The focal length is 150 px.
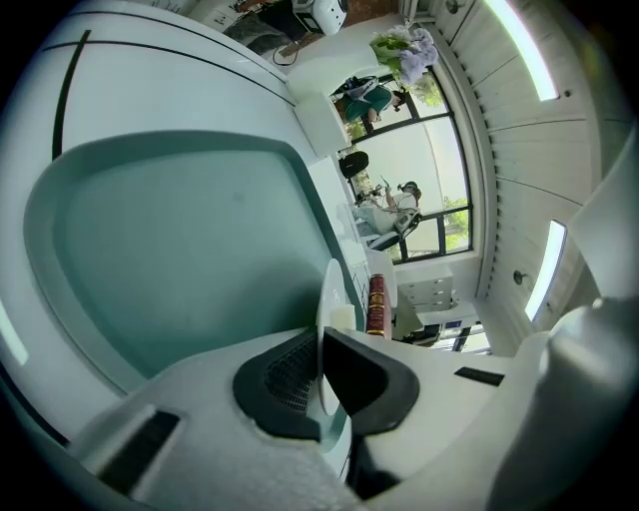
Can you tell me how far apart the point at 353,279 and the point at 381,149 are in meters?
2.867

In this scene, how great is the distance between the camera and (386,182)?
95.02 inches

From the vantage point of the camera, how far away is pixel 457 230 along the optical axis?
2375 mm

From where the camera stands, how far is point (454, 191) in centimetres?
210.7

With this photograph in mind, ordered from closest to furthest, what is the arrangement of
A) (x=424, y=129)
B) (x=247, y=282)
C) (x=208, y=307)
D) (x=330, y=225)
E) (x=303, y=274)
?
1. (x=208, y=307)
2. (x=247, y=282)
3. (x=303, y=274)
4. (x=330, y=225)
5. (x=424, y=129)

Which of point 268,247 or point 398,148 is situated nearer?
point 268,247

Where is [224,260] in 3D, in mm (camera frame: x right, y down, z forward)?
(-63, 5, 90)

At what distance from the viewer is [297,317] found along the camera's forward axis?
5.53 inches

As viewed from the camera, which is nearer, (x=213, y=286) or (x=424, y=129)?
(x=213, y=286)

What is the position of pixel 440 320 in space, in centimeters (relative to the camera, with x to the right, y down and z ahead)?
(291.3, 160.9, 285.4)

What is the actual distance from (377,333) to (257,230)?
0.358 meters

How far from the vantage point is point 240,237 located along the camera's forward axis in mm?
104

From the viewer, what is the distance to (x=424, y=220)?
254.7cm

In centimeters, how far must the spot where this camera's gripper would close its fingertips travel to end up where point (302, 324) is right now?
4.7

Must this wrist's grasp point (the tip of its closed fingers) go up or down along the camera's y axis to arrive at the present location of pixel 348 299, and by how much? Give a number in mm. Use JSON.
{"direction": "down", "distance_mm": 34}

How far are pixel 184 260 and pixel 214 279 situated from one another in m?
0.021

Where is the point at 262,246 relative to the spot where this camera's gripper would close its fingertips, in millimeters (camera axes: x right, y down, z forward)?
(-56, -60, 12)

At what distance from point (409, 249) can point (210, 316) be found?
352.6 cm

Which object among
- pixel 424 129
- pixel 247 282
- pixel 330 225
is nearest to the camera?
pixel 247 282

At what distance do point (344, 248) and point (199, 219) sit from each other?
0.274m

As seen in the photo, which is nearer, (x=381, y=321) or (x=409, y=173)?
(x=381, y=321)

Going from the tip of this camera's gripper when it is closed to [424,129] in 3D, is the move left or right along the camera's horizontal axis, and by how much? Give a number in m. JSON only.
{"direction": "right", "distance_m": 1.792}

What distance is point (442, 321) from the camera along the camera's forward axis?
112.46 inches

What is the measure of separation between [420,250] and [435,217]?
2.541 feet

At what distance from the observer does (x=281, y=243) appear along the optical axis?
0.470ft

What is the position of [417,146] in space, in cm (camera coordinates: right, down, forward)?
(170.5, -186.6, 199.6)

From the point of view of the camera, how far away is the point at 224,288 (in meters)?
0.086
